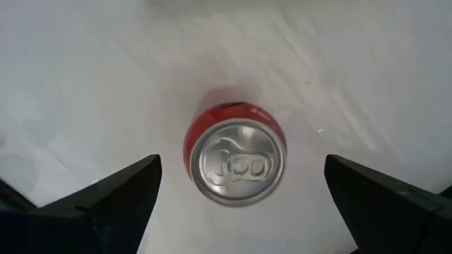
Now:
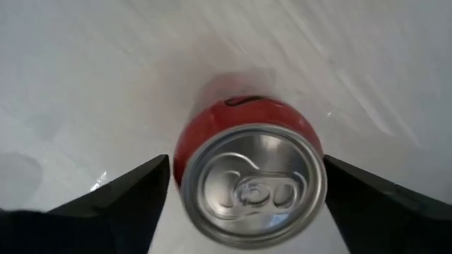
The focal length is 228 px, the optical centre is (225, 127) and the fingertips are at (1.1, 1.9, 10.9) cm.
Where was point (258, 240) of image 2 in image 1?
[242, 202]
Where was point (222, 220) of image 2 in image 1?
[217, 185]
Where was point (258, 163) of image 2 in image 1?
[241, 145]
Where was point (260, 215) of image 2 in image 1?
[242, 182]
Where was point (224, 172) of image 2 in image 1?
[218, 151]
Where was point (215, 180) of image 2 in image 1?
[211, 157]
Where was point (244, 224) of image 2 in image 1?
[232, 188]
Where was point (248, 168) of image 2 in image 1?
[234, 148]
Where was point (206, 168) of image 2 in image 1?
[206, 149]
